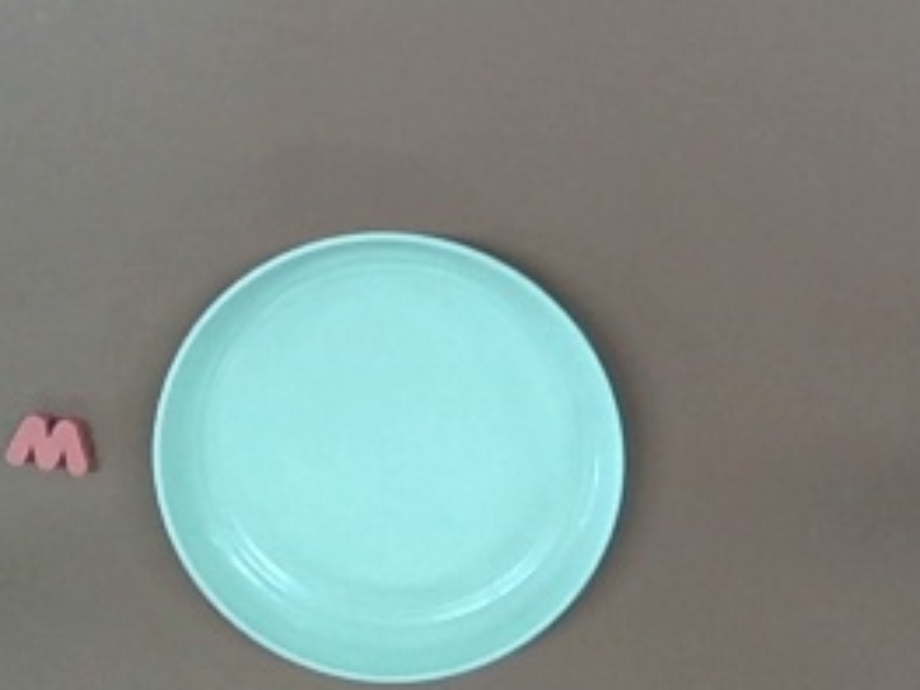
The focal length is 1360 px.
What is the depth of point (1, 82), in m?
0.57
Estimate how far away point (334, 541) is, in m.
0.60
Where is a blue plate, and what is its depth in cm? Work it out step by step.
Position in the image: (390, 453)
Edge pixels: (155, 458), (624, 458)
Span in the image = 624 − 155 = 469 px
Real span ≈ 19.8 cm
Depth = focal length × real span / span in the image = 1360 × 19.8 / 469 = 57.4 cm
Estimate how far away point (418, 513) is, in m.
0.59
